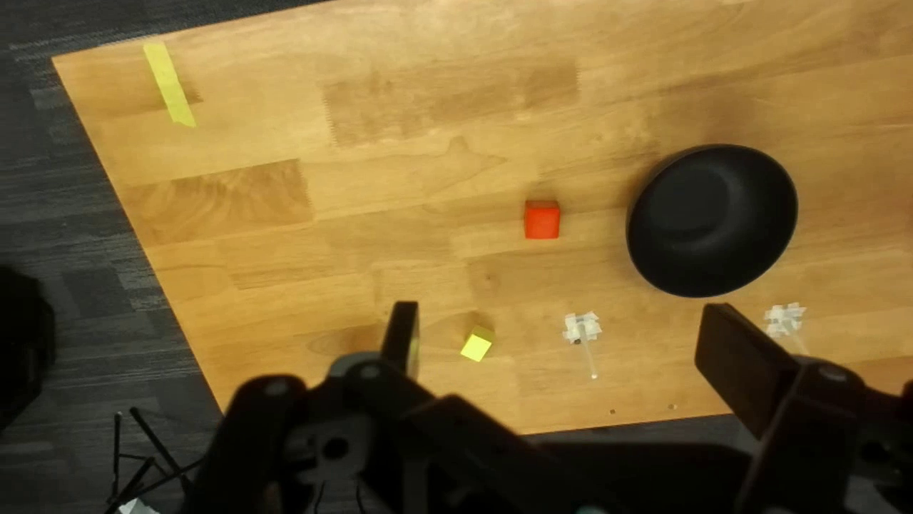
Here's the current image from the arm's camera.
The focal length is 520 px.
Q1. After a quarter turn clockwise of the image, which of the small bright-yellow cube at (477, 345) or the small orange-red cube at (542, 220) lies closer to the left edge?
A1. The small bright-yellow cube

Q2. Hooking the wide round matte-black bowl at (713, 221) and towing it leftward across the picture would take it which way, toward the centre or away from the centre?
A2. Toward the centre

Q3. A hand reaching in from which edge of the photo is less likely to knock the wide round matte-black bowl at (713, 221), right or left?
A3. Left

